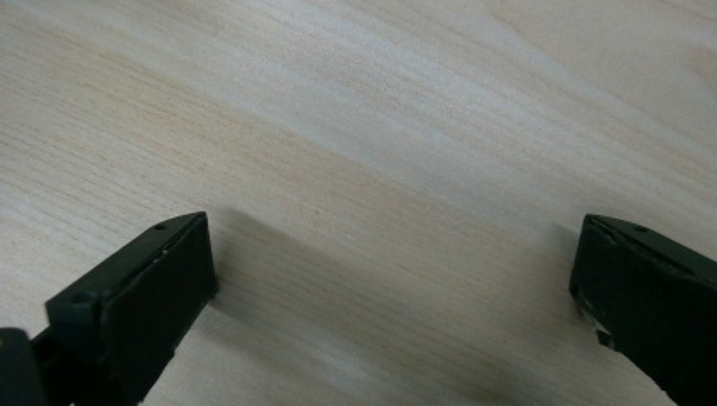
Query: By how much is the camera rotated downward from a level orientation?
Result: 88 deg
